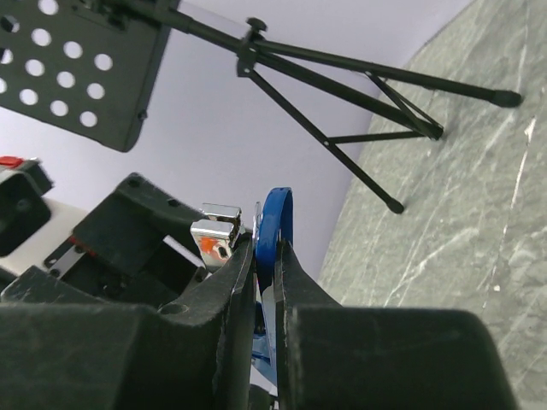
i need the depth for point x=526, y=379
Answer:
24.5 cm
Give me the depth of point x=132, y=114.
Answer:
50.2 cm
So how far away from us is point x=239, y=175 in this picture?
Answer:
82.6 cm
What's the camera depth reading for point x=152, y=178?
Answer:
79.6 cm
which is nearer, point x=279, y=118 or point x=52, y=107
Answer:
point x=52, y=107
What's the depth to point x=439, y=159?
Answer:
47.1 cm
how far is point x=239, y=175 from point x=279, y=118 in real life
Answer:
18.0 cm
